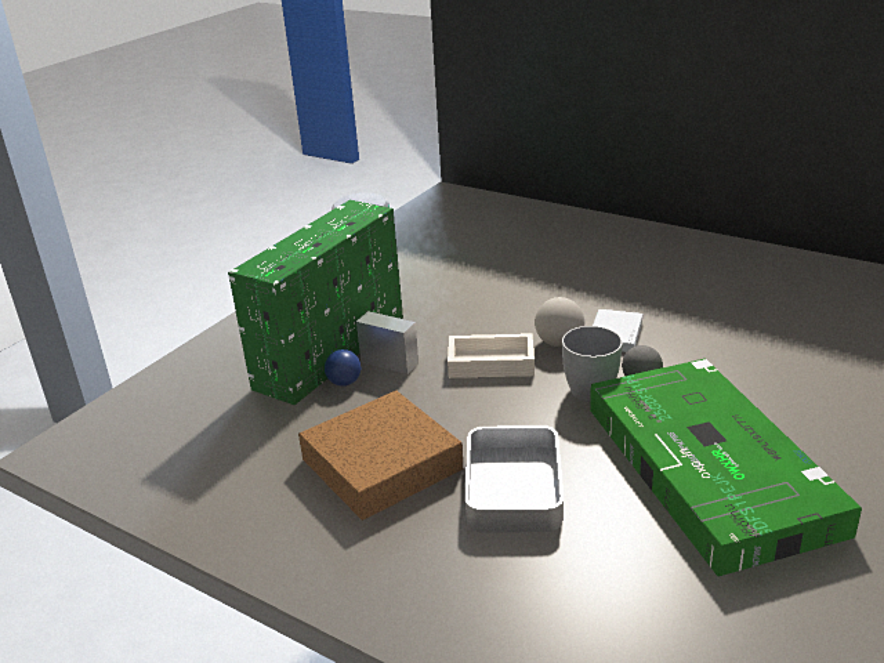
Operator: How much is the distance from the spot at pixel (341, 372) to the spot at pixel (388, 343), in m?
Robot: 0.064
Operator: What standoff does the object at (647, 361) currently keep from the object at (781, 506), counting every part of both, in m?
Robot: 0.008
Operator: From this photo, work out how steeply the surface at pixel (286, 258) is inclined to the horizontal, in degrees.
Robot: 0
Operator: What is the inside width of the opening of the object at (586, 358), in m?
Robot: 0.058
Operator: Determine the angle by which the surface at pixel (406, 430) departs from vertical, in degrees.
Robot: 90
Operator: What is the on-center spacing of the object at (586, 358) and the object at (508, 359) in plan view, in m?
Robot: 0.121
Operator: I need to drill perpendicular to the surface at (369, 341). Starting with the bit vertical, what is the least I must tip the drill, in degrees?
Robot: 90
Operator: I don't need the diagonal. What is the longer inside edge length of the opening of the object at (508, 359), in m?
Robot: 0.083
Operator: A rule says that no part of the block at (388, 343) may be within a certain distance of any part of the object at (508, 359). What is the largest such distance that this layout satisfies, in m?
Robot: 0.035
